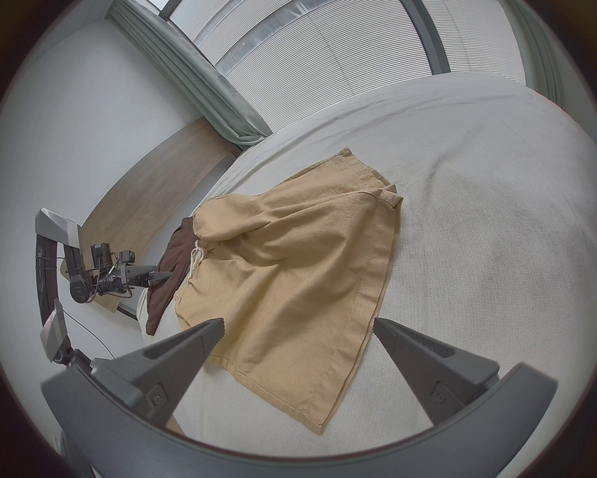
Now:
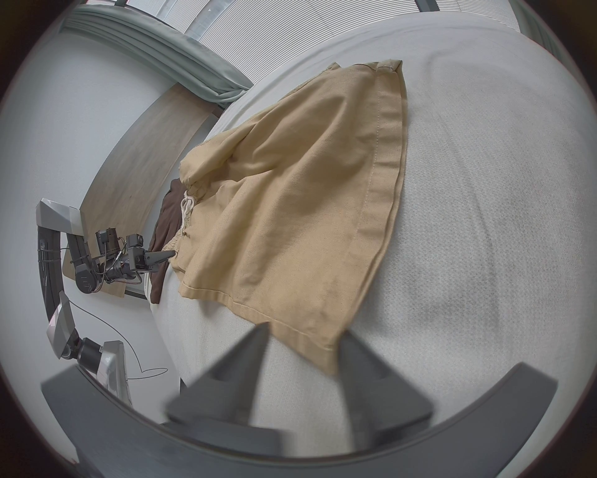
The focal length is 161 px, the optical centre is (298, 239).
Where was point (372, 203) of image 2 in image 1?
[350, 329]
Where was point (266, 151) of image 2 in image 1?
[275, 248]
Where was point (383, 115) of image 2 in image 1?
[374, 250]
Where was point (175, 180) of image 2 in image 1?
[187, 219]
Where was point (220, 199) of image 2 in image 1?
[229, 270]
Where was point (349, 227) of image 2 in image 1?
[331, 343]
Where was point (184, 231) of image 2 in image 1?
[190, 280]
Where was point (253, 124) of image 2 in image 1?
[268, 220]
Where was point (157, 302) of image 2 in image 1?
[152, 333]
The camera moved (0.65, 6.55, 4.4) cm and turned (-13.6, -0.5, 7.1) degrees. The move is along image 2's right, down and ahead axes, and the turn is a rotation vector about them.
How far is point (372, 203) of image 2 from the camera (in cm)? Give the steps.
Same point in image 1: (350, 329)
Lens distortion: too large to triangulate
Depth by eye ≈ 10.0 cm
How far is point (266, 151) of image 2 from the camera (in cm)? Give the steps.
Same point in image 1: (275, 248)
Lens distortion: too large to triangulate
Depth by eye ≈ 16.7 cm
